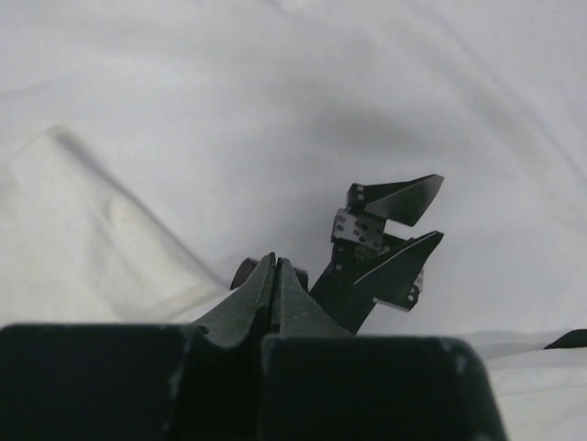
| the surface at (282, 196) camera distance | 18.7 cm |
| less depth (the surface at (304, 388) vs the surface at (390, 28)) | The surface at (304, 388) |
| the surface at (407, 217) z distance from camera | 19.5 cm |
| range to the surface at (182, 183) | 17.7 cm |
